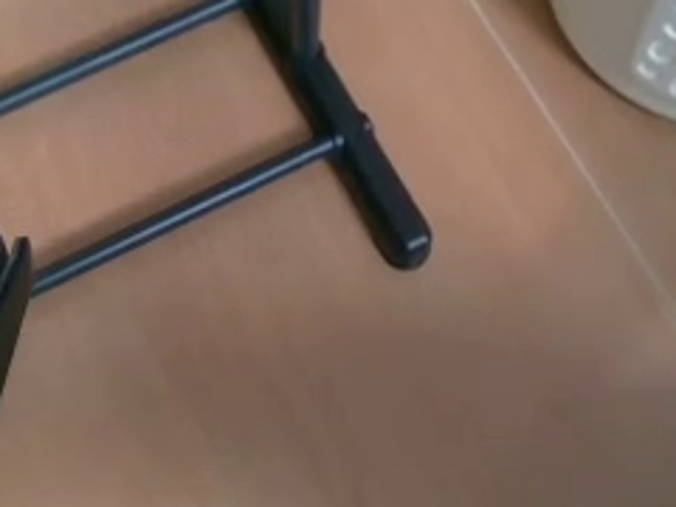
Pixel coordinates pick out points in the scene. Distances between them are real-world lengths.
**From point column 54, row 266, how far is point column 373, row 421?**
28.1 centimetres

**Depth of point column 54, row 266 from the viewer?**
72.5 centimetres

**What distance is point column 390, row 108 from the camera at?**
80.9 centimetres

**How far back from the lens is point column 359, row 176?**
75.8 centimetres

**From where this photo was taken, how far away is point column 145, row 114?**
79.6 centimetres

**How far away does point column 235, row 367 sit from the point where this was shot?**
72.4 centimetres

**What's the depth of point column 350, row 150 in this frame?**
76.1 centimetres

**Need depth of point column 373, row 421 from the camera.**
71.3 centimetres

